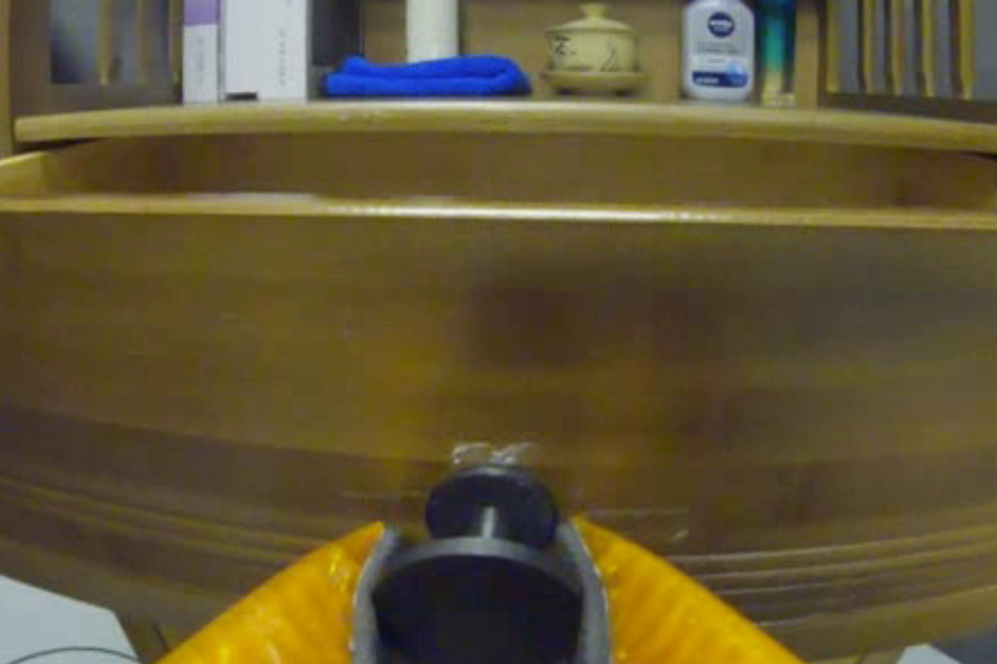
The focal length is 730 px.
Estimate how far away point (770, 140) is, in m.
0.288
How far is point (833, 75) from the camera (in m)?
0.573
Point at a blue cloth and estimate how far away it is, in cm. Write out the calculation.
Pixel: (437, 79)
Opposite edges: (327, 77), (525, 77)
Apparent size = 525 - 327 = 198 px
True size: about 14.2 cm
Distance from the camera = focal length * true size / apparent size = 730 * 14.2 / 198 = 52.4 cm
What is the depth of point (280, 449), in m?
0.144
